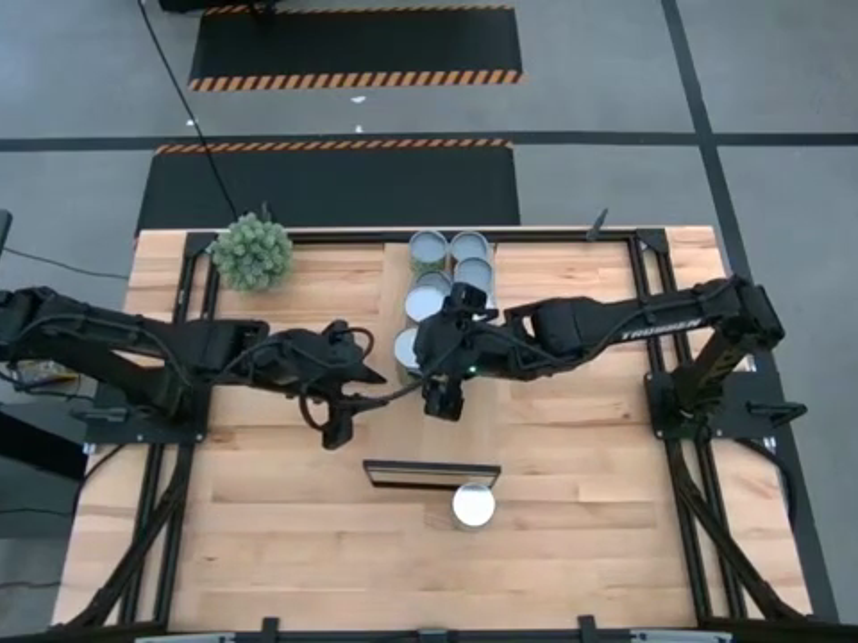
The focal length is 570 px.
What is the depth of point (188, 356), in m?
0.68
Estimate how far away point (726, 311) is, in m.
0.62
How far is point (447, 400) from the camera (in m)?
0.73
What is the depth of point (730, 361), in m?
0.78
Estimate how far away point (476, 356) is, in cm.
60.7
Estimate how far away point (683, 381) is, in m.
0.90
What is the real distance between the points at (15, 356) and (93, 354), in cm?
10.8
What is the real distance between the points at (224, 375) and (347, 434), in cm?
17.2
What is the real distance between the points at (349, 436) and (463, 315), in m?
0.22
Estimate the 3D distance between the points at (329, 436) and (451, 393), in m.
0.17
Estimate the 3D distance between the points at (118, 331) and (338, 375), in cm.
26.6
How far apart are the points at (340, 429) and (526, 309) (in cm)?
28.5
